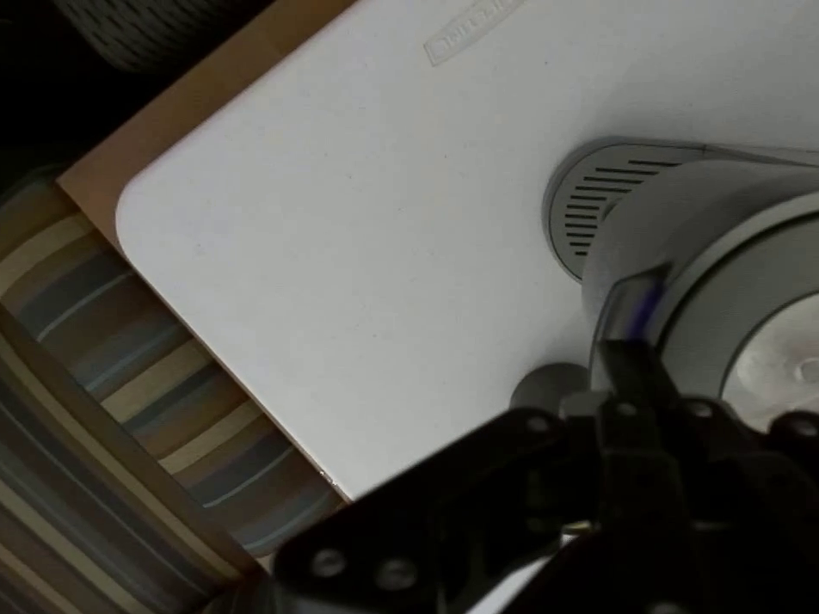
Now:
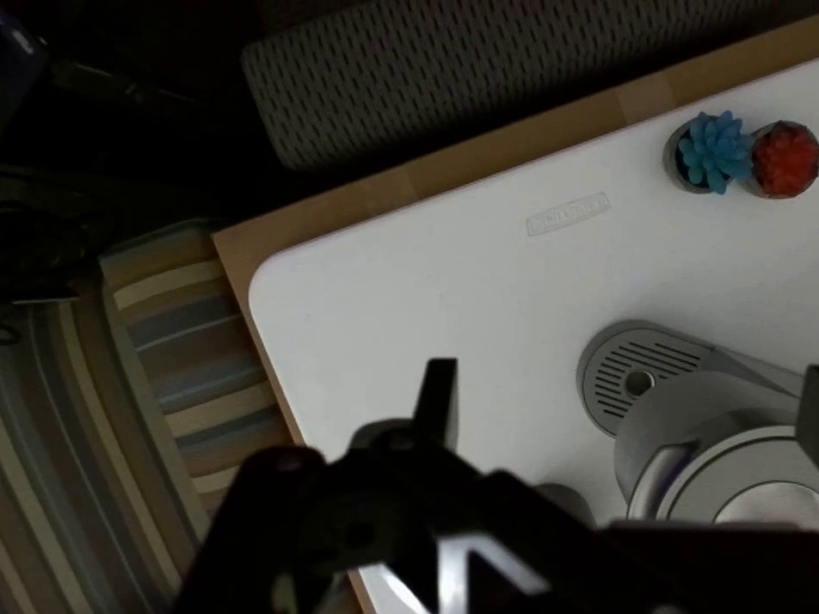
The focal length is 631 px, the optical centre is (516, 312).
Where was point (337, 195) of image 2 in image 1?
[186, 85]
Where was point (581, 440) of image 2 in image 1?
[574, 305]
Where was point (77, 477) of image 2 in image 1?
[72, 482]
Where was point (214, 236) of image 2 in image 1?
[60, 181]
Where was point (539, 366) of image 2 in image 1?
[495, 231]
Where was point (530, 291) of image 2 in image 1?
[456, 140]
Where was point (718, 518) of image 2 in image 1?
[733, 374]
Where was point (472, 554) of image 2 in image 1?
on the gripper
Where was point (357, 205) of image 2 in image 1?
[213, 91]
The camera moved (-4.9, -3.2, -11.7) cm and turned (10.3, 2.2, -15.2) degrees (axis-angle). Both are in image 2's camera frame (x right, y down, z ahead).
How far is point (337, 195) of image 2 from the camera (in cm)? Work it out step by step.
Same point in image 1: (186, 85)
Lens distortion: small
With the camera's turn undone = (186, 85) rotated by (-10.3, -2.2, 15.2) degrees = (229, 125)
Parallax in x = 229 − 337 = -108 px
Pixels from centre = 229 − 516 = -287 px
Depth = (focal length × move right − pixels from centre × move ahead) ÷ parallax = (631 × (-4.9) − (-287) × (-11.7)) ÷ (-108) = (-3091.9 − 3357.9) ÷ (-108) = -6449.8 ÷ (-108) = 59.7 cm
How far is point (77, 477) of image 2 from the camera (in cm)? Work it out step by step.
Same point in image 1: (72, 482)
Lens distortion: small
With the camera's turn undone = (72, 482) rotated by (-10.3, -2.2, 15.2) degrees = (-36, 477)
Parallax in x = -36 − 77 = -113 px
Pixels from centre = -36 − 516 = -552 px
Depth = (focal length × move right − pixels from centre × move ahead) ÷ parallax = (631 × (-4.9) − (-552) × (-11.7)) ÷ (-113) = (-3091.9 − 6458.4) ÷ (-113) = -9550.3 ÷ (-113) = 84.5 cm
